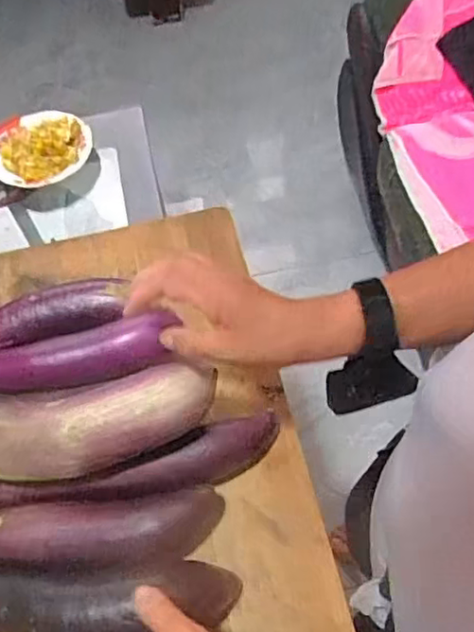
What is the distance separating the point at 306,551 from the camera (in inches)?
20.43

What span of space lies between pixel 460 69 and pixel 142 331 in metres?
1.037

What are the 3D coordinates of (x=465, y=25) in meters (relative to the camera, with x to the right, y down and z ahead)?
(0.466, -0.587, 1.317)

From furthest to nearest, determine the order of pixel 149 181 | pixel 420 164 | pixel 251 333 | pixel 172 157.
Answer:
pixel 172 157 > pixel 149 181 > pixel 420 164 > pixel 251 333

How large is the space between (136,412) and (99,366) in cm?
9.2

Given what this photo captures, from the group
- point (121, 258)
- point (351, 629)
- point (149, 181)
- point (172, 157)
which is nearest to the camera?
point (351, 629)

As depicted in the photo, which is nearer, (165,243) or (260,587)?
(260,587)

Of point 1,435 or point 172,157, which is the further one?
point 172,157

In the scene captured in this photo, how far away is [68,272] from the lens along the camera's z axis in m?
0.698

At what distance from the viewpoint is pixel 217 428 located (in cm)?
55.0

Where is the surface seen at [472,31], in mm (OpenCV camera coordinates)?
(476, -570, 1308)

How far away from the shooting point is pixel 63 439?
0.478 m

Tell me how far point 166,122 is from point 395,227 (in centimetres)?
108.4

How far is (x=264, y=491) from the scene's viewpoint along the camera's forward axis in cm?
55.1

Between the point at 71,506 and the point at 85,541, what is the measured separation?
3.3 cm

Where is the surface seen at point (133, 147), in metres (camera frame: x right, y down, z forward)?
(-0.209, -0.336, 1.280)

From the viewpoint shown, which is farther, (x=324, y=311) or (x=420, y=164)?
(x=420, y=164)

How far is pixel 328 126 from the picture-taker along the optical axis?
6.968ft

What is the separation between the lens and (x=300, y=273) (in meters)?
1.688

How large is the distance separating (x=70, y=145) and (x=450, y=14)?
81.9 centimetres

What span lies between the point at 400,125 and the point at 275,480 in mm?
972

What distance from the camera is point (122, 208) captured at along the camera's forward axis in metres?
1.331

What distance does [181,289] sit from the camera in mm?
441
